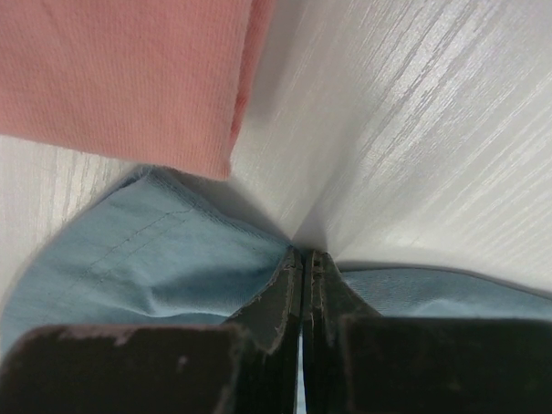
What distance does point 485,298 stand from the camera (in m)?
0.153

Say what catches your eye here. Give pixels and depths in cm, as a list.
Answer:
- blue cloth [158,263]: 15.3 cm

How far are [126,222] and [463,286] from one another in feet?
0.422

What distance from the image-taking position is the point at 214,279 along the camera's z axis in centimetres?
15.6

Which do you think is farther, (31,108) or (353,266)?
(353,266)

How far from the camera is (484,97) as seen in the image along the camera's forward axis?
0.310 feet

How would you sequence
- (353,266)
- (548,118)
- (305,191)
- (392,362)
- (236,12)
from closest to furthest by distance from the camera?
(392,362)
(236,12)
(548,118)
(305,191)
(353,266)

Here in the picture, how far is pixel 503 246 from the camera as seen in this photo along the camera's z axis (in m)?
0.135

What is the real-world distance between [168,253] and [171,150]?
6.9 centimetres

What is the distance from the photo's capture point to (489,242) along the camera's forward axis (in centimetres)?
13.3

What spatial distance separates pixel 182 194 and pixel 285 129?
0.137ft

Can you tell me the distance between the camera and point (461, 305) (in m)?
0.155

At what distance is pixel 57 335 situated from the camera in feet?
0.112

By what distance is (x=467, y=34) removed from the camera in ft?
0.276

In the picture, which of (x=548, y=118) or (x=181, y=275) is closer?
(x=548, y=118)

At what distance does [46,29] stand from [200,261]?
0.094 m

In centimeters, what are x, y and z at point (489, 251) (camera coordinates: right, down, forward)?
(7.8, 1.6, 13.7)

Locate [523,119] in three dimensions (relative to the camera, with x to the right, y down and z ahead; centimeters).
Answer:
(6.5, -2.3, 9.7)
